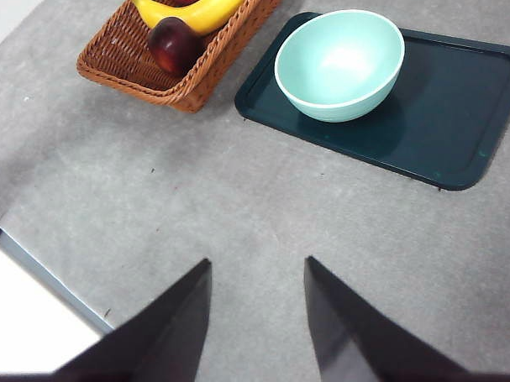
**Question:** Sideways move to line up with the teal bowl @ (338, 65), please. No need to be exact. Reply in plain English.
**Answer:** Approximately 3 inches to the right.

**Question:** How far must the end effector move forward until its tips are level with the teal bowl? No need to be exact. Reply in plain English.
**Answer:** It's 13 inches.

**Question:** Is the gap between the fingertips and the dark tray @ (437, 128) smaller than 6 inches?
**Answer:** No.

